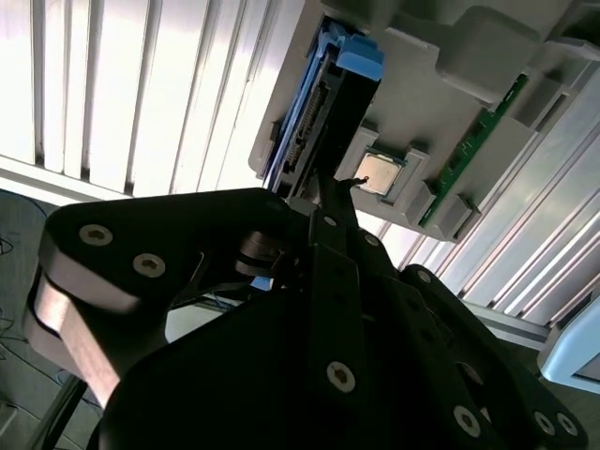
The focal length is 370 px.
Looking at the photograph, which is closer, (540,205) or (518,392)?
(518,392)

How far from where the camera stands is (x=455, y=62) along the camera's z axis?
144 mm

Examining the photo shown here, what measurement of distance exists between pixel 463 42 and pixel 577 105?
0.216 m

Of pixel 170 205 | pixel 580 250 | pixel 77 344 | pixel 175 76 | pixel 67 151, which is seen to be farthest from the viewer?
pixel 580 250

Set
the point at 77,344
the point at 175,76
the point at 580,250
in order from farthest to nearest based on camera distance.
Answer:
the point at 580,250, the point at 175,76, the point at 77,344

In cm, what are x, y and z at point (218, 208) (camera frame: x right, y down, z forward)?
(-2.1, -0.4, 10.0)

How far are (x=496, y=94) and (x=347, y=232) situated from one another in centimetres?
8.9

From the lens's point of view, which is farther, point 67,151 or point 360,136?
point 67,151

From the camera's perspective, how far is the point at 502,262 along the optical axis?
0.375 meters

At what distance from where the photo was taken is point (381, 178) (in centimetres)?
30.7

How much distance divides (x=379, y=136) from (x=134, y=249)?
254 mm

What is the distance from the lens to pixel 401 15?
251mm

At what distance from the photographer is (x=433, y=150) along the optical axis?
304mm

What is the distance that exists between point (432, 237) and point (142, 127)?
0.278 metres

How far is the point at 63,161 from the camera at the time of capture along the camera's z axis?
331 mm

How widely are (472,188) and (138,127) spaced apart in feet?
0.954

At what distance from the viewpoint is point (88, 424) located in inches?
81.36

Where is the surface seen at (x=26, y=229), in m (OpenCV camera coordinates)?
(-1.001, 0.023, 1.350)

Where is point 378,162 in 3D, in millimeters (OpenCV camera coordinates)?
(64, -49, 299)

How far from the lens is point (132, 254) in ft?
0.248

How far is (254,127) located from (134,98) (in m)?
0.098

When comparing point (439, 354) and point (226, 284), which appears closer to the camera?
point (439, 354)

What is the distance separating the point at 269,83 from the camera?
0.287m
